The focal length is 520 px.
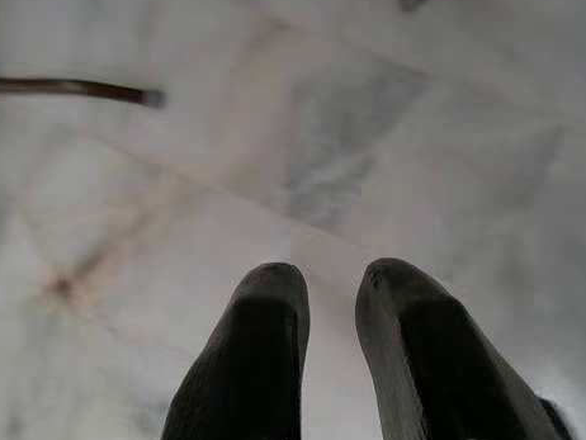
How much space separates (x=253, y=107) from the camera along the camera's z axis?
2.557 feet

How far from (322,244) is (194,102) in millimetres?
306

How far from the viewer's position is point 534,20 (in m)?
0.796

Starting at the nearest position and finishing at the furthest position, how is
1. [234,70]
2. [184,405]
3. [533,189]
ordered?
[184,405] → [533,189] → [234,70]

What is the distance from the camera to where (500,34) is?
2.576 feet

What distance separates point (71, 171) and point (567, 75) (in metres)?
0.773

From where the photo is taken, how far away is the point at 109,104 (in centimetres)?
81.3

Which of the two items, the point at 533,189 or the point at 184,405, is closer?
the point at 184,405

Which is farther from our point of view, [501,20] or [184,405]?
[501,20]

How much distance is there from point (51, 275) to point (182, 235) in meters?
0.219

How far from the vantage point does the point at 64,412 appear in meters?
0.749

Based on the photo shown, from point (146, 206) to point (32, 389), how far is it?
32.9 centimetres

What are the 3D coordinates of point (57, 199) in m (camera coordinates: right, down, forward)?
(-0.365, -0.031, 0.800)

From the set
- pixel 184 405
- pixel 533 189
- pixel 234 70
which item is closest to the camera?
pixel 184 405

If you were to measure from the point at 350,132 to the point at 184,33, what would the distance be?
0.316 meters

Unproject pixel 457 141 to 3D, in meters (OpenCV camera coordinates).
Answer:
(0.228, -0.108, 0.715)

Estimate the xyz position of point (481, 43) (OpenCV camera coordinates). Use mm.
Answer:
(282, -263, 777)

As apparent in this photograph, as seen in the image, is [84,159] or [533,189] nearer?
[533,189]

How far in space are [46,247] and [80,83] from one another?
0.258m

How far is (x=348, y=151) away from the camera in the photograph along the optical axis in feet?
2.358

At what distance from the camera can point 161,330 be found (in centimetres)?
73.1

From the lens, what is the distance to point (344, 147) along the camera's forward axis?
2.367ft

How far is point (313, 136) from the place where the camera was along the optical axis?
2.427 ft
